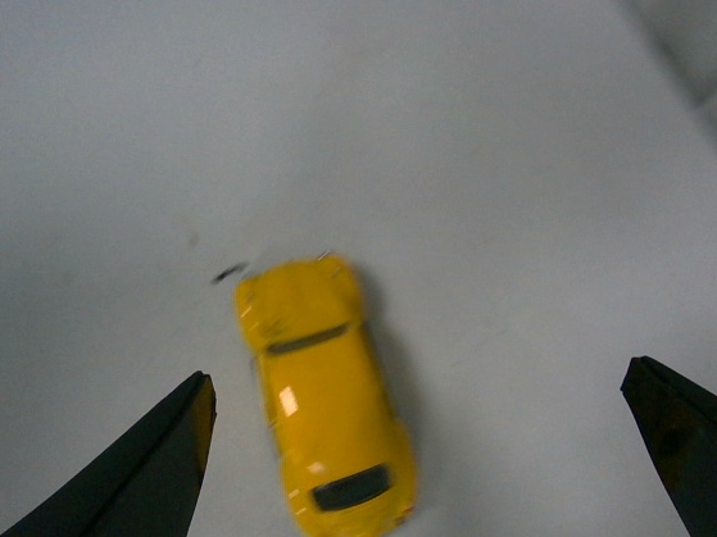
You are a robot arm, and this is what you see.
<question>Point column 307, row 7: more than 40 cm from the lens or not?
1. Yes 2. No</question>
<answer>2. No</answer>
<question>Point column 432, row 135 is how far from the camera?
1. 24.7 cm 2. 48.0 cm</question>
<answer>1. 24.7 cm</answer>
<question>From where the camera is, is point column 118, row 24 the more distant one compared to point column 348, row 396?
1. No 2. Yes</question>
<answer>2. Yes</answer>
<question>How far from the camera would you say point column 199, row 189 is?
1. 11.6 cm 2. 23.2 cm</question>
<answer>2. 23.2 cm</answer>
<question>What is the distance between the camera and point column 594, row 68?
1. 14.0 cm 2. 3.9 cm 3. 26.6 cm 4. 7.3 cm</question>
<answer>3. 26.6 cm</answer>
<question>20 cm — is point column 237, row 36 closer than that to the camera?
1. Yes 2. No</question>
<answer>2. No</answer>
